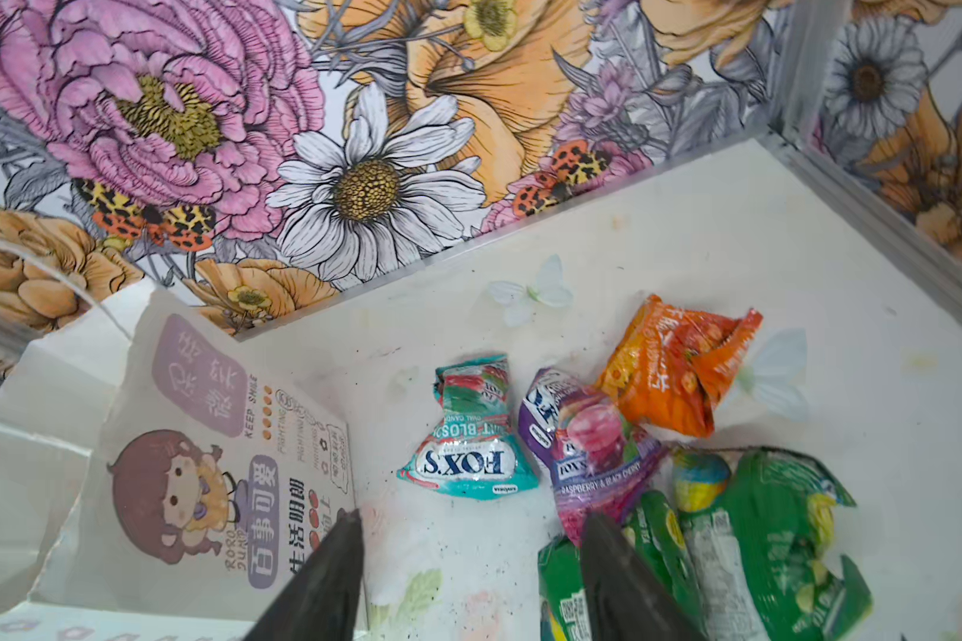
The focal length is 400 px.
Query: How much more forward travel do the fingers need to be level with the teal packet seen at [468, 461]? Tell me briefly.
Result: 8.1 inches.
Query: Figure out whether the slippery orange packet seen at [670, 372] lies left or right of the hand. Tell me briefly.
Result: Confirmed: right.
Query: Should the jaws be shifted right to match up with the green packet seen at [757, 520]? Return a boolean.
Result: true
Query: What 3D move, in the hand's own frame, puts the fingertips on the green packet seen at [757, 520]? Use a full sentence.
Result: Move 7.3 inches to the right, 5.6 inches down and 4.2 inches forward.
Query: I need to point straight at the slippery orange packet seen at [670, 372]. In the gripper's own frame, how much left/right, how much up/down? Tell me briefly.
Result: Go 6.7 inches to the right and 4.3 inches down.
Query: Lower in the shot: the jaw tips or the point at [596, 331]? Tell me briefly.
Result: In the shot, the jaw tips appear lower than the point at [596, 331].
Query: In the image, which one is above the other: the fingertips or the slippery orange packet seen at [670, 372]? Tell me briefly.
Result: The slippery orange packet seen at [670, 372] appears above the fingertips in the image.
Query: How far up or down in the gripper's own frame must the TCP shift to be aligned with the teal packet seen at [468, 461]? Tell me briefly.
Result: It's 7.7 inches down in the gripper's frame.
